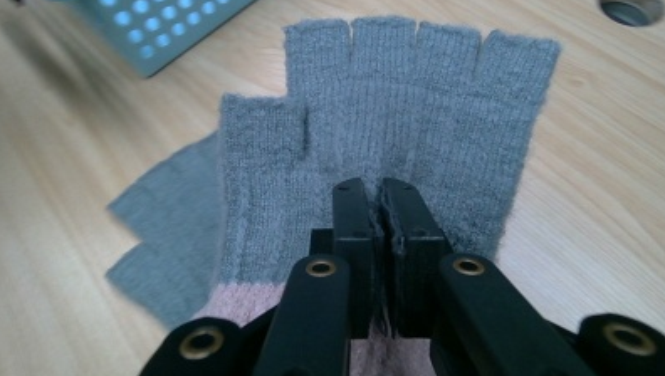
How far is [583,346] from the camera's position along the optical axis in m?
0.054

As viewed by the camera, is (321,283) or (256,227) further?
(256,227)

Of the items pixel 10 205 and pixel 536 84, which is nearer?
pixel 536 84

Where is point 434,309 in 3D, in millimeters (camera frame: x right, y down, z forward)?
(20, 24, 73)

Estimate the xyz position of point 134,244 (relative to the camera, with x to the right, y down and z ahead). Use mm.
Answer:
(-128, 36, 238)

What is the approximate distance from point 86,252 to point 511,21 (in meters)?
0.355

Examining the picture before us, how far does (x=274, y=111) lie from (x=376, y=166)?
3.7 cm

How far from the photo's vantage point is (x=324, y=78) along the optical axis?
0.121 metres

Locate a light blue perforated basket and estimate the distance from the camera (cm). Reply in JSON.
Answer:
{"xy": [170, 21], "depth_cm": 27.1}

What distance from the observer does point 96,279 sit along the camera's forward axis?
0.230 m

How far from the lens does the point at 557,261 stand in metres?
0.212

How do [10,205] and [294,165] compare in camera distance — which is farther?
[10,205]

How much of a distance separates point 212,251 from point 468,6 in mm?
278

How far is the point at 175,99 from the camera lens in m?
0.284

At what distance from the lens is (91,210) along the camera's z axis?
0.822 ft

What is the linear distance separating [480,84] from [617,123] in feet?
0.647

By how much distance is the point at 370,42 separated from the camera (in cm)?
11.8

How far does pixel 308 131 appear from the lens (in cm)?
12.1
